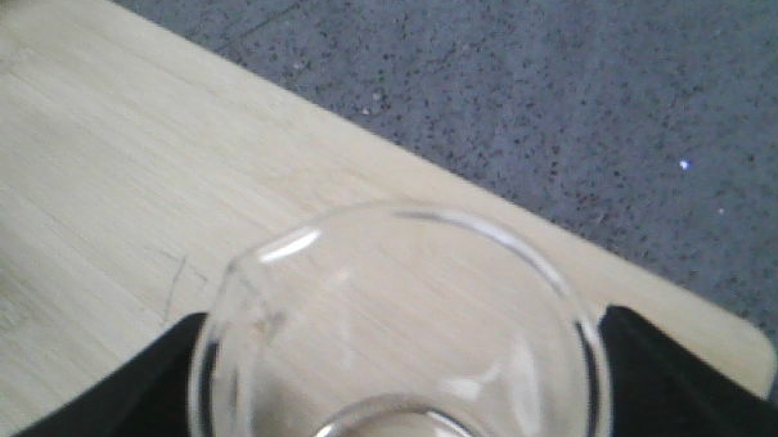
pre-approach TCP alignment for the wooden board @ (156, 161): 7.5 cm to the left, 1.2 cm up.
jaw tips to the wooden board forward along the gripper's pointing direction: 7.7 cm.
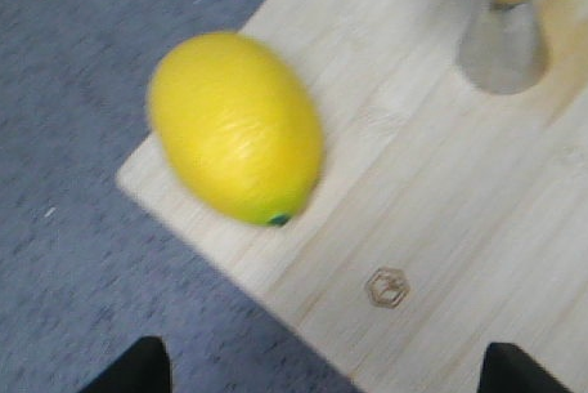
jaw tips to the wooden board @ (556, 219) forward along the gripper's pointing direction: 14.6 cm.
